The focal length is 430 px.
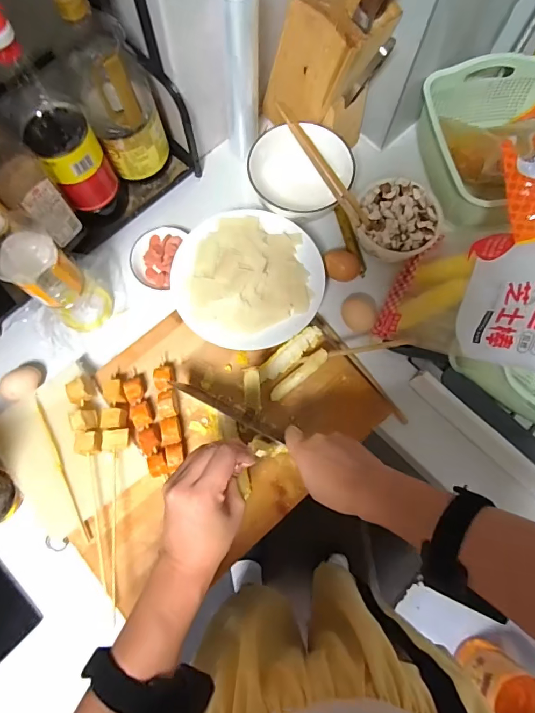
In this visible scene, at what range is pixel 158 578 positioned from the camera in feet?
1.147

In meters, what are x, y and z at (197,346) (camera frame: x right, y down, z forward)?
(-0.098, -0.014, 0.593)

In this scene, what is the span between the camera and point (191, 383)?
57.9cm

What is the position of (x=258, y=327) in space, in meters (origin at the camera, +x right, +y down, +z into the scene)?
(-0.012, -0.040, 0.572)

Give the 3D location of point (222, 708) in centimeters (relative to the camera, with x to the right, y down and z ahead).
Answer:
(-4.1, 32.7, 40.6)

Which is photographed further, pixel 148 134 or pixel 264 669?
pixel 148 134

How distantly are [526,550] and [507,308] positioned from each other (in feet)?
0.951

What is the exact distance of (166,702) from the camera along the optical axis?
1.129 ft

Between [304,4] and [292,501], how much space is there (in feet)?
1.958

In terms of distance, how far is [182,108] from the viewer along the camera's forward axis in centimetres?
56.0

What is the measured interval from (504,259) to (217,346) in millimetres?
376

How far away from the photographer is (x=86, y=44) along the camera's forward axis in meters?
0.498

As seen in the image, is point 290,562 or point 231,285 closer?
point 231,285

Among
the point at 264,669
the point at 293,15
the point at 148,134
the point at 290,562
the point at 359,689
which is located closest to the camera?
the point at 359,689

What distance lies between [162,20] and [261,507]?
1.874 ft

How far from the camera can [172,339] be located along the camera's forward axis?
0.595m

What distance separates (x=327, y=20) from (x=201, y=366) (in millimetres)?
444

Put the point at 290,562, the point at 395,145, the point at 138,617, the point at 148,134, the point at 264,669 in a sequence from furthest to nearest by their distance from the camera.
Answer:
the point at 290,562 > the point at 395,145 > the point at 148,134 > the point at 264,669 > the point at 138,617

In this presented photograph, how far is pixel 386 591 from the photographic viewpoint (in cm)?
124.8

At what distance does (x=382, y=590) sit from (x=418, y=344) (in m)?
0.988

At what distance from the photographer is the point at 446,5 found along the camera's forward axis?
58.9 centimetres

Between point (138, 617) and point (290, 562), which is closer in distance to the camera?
point (138, 617)

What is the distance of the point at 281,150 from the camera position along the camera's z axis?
632mm
